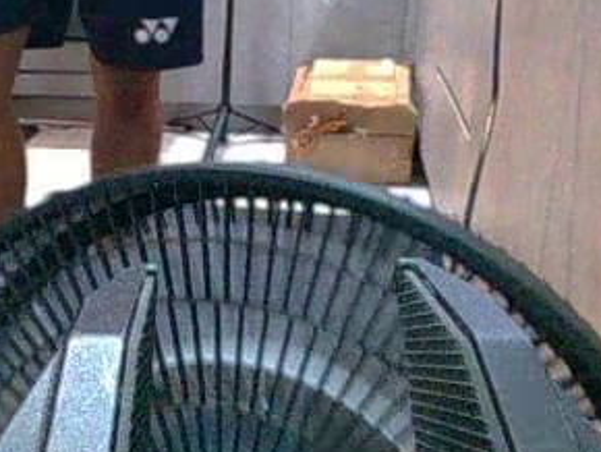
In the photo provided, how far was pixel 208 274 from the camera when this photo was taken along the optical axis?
1.058 ft

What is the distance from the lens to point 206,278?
1.060 ft

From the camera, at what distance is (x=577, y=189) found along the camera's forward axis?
81.3cm

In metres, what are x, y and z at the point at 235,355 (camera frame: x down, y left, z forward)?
(0.049, 0.026, 0.322)

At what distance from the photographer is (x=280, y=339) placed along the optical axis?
0.318 m

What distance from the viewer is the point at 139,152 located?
1.287m

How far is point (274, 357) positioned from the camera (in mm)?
319

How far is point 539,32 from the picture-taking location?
0.983m

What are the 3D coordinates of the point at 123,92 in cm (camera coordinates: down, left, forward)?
(-19.8, 26.4, 122.5)

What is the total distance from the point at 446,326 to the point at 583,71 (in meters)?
0.760

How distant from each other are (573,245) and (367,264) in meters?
0.559

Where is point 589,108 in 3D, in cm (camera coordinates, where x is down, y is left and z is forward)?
(-10.5, -25.2, 78.7)

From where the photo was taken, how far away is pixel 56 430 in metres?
0.078

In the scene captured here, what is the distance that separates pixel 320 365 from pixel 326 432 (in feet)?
0.079

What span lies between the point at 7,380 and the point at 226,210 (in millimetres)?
124

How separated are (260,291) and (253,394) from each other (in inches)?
1.54

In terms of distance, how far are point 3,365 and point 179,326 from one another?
8.4 cm

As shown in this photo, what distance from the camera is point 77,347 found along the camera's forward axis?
0.289 feet
